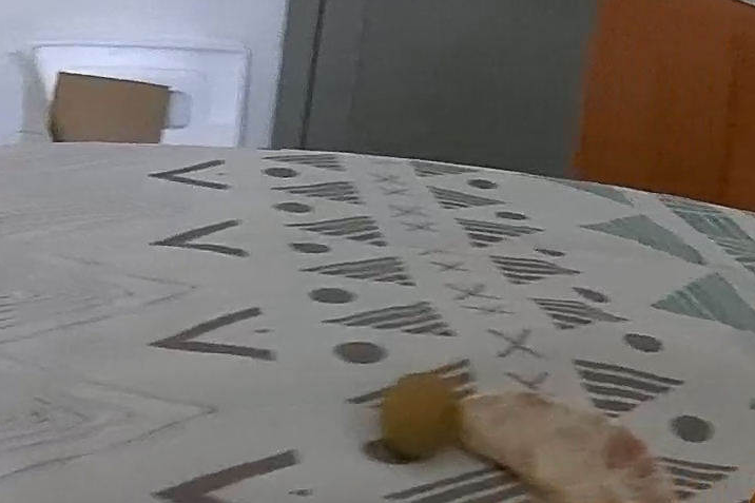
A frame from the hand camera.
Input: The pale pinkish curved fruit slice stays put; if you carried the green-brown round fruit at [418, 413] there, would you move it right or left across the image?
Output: right
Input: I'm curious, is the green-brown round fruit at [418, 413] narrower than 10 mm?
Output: no
